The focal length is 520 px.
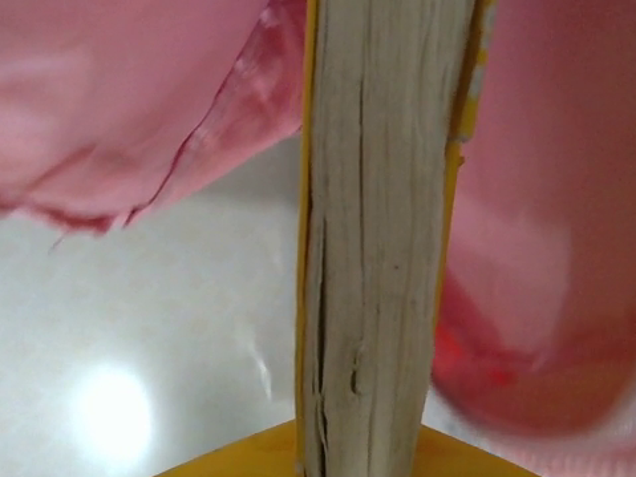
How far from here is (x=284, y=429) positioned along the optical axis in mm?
85

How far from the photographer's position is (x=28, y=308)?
680mm

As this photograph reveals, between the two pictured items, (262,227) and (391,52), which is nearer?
(391,52)

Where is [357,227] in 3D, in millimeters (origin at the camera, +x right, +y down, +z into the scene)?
(4, -1, 58)

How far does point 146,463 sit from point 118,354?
178 millimetres

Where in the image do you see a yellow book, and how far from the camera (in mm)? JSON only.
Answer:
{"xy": [377, 189], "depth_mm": 58}

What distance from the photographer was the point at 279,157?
0.743m

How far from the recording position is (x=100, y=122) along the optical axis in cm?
20.0

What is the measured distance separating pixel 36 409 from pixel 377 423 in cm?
77.9

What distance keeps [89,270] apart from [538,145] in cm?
62.6

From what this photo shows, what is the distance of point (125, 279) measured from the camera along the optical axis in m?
0.711

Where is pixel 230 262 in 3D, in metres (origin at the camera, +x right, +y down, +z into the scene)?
(-0.123, 0.034, 0.750)

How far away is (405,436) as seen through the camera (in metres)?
0.063

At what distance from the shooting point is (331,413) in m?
0.060

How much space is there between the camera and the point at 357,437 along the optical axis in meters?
0.061

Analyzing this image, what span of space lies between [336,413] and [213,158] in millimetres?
225

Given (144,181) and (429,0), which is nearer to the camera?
(429,0)

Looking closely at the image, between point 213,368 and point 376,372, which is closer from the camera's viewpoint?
point 376,372
